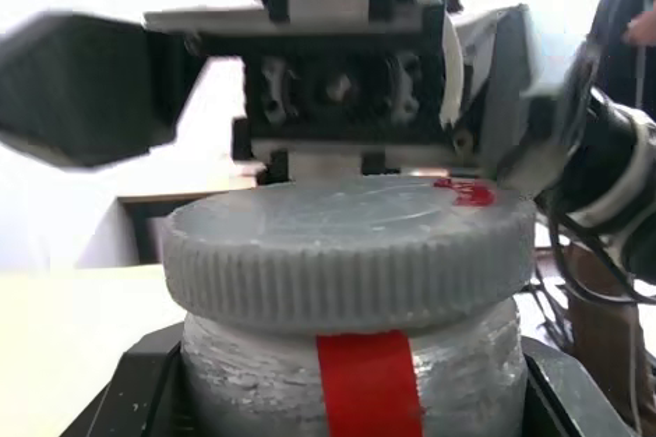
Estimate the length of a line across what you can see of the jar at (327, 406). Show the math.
Actual span ≈ 4.3 cm
Opposite edges: (193, 406), (522, 406)
Span in pixels = 522 - 193 = 329 px
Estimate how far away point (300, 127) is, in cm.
13.4
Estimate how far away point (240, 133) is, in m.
0.140
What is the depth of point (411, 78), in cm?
12.6
